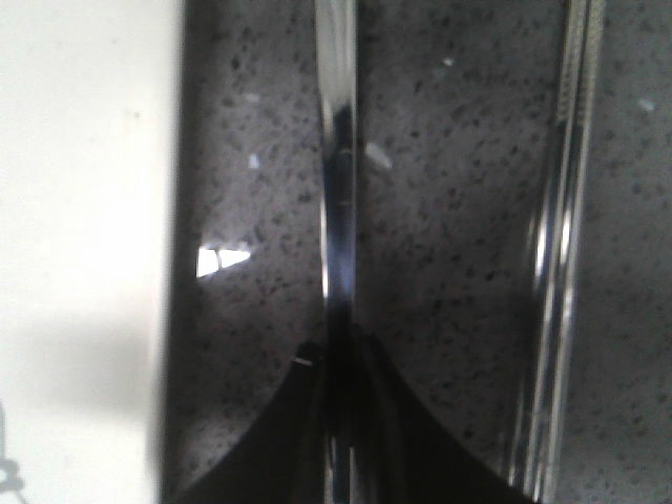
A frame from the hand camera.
[request] If you stretched a string from the surface at <110, 324> straight to the surface at <63, 453>, how long would it be?
[reply] 34mm
[request] Give the depth of the surface at <110, 324> relative to the camera.
[reply] 118mm
[request] Tell me how far into the scene the surface at <125, 204> sits, measured from the camera.
[reply] 114mm
[request] Quick one: depth of the surface at <63, 453>?
[reply] 124mm
[request] How far away from the viewer does the surface at <48, 390> sit?
[reply] 121mm
[request] what is distance of the surface at <72, 342> to the camera
[reply] 119mm
[request] Estimate how far from the lens the surface at <384, 329> is.
[reply] 125mm
